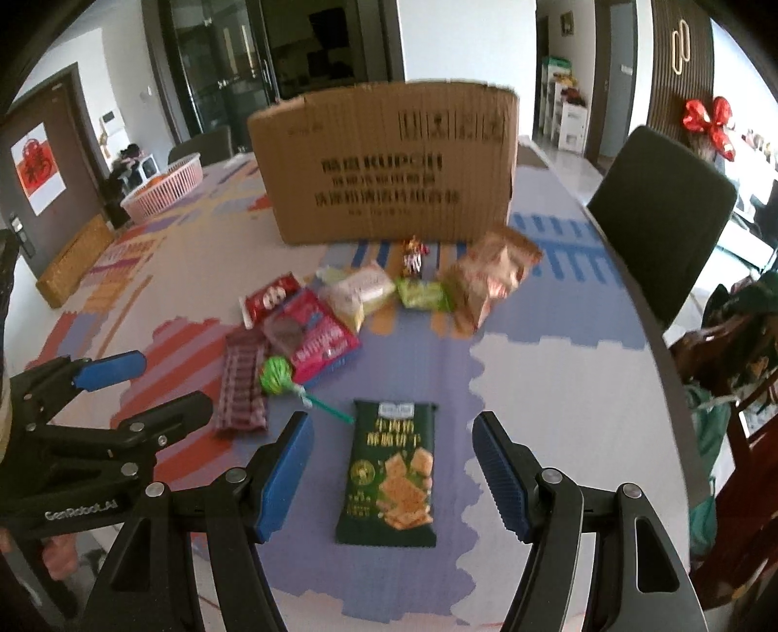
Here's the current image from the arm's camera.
The width across the red pack seen at (x=304, y=330) works out to 4.6 cm.
The Euclidean distance from the cardboard box seen at (x=368, y=161) to the red pack seen at (x=304, y=330) measures 14.7 cm.
The camera is separated from the red pack seen at (x=304, y=330) by 21.1 cm.
As for the dark green cracker packet seen at (x=387, y=507) and the cardboard box, the farther away is the cardboard box.
